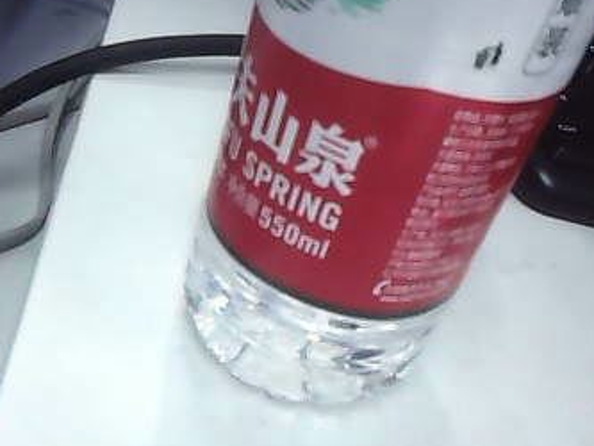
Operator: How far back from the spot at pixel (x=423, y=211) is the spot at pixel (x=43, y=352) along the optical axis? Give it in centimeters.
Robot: 2.9
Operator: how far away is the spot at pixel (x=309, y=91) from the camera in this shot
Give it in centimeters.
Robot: 12.3
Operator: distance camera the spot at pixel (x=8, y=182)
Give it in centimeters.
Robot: 26.0
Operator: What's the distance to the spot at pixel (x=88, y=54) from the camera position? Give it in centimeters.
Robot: 24.4
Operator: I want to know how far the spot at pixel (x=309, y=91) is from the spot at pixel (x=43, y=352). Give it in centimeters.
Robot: 7.9
